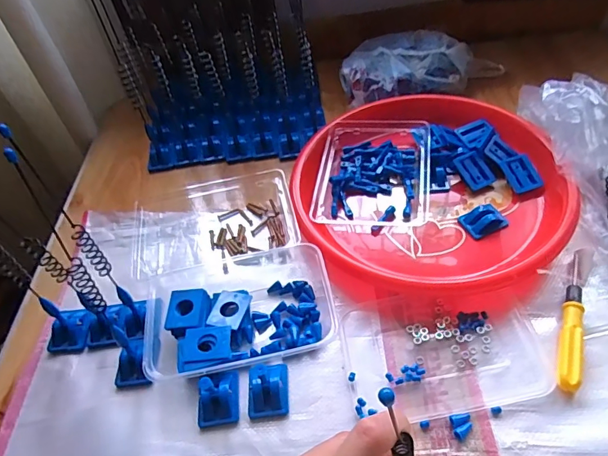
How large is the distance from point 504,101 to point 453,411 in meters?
0.46

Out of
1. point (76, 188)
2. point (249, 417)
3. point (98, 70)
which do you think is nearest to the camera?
point (249, 417)

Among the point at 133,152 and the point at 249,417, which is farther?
the point at 133,152

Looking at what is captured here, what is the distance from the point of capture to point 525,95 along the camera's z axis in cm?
53.4

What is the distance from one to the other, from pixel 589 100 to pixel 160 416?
0.48 m

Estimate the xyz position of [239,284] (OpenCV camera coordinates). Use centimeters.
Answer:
(-6.6, 5.9, 46.9)

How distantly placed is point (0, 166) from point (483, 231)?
79.4 cm

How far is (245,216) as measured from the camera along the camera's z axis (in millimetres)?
536

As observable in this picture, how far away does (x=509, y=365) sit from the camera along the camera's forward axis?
37.3 cm

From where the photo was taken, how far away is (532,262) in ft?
1.41

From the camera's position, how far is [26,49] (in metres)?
0.61

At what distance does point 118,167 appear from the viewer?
0.63 m

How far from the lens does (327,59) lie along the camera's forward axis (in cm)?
75.3

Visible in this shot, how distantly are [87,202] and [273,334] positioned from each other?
0.33 metres

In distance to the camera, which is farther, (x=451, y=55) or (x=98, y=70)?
(x=98, y=70)

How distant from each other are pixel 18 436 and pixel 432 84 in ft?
1.99

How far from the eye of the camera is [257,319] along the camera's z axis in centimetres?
42.9

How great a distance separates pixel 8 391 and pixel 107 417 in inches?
4.21

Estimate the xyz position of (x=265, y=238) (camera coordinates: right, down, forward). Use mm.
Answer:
(-43, 12, 509)

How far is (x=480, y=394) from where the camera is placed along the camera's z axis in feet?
1.18

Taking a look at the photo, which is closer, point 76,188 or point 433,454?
point 433,454

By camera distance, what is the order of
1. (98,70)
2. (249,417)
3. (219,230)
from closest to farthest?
(249,417) < (219,230) < (98,70)

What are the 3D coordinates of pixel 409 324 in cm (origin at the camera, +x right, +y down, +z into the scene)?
(9.8, 8.9, 41.1)
